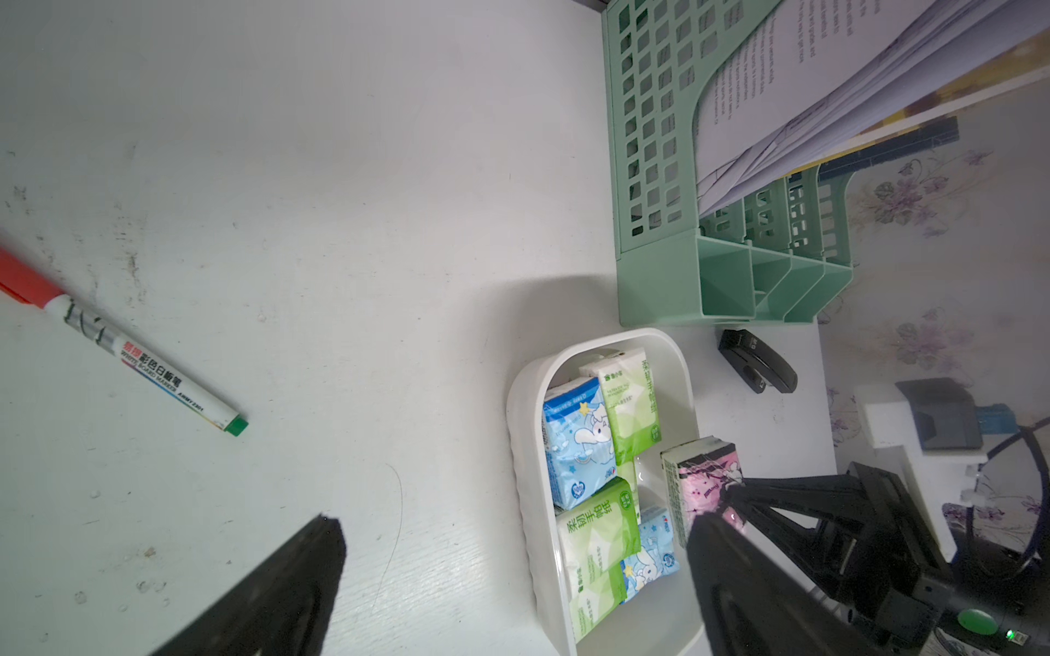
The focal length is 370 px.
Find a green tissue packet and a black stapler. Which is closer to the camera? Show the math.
Green tissue packet: at (621, 372), depth ≈ 28.4 cm
Black stapler: at (760, 365), depth ≈ 44.6 cm
Compare the depths: 28.4 < 44.6
Answer: green tissue packet
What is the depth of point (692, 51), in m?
0.314
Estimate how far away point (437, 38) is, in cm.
30.0
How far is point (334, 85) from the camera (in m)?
0.257
